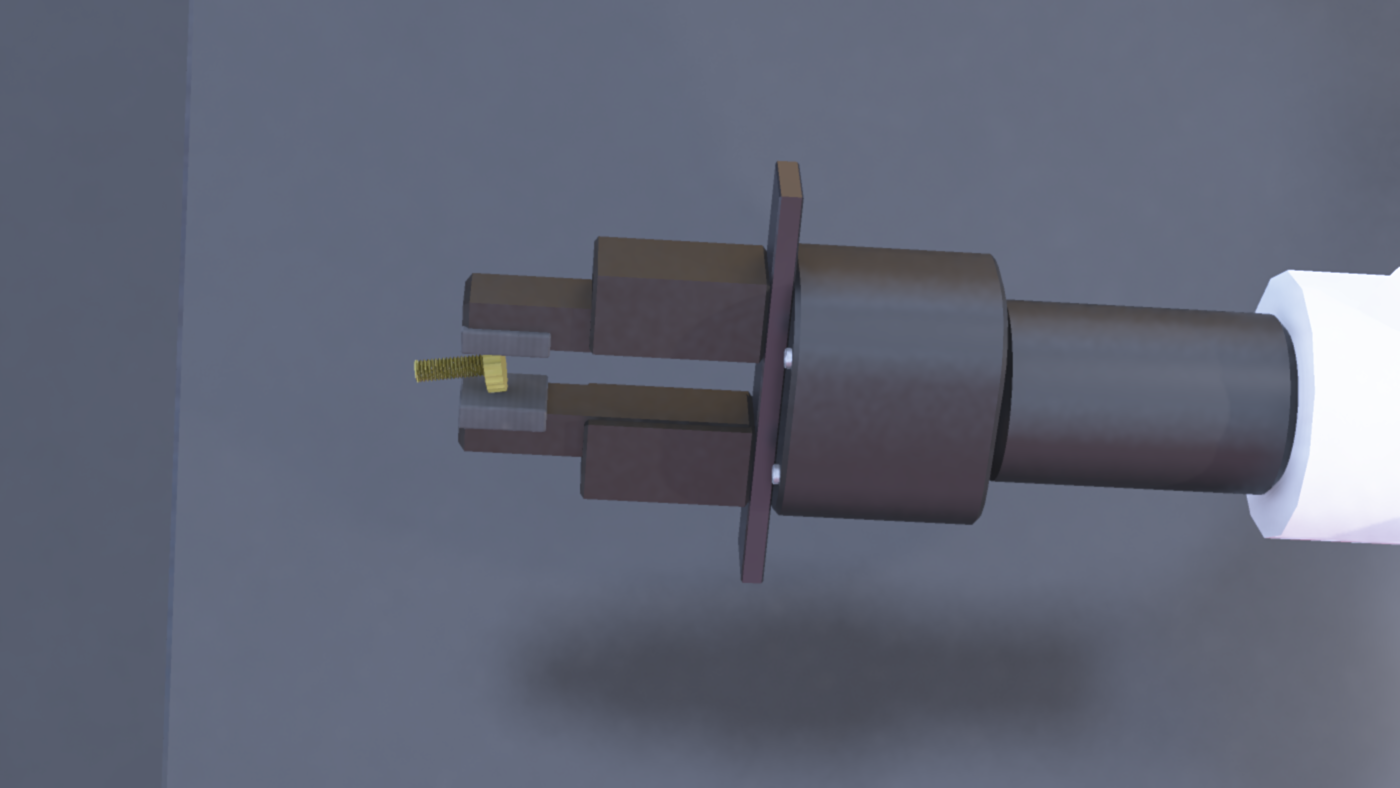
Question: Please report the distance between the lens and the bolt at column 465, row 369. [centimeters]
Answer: about 68.5 centimeters

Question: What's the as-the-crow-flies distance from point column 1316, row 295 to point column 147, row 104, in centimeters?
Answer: about 117.9 centimeters

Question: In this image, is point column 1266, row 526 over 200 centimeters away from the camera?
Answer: no

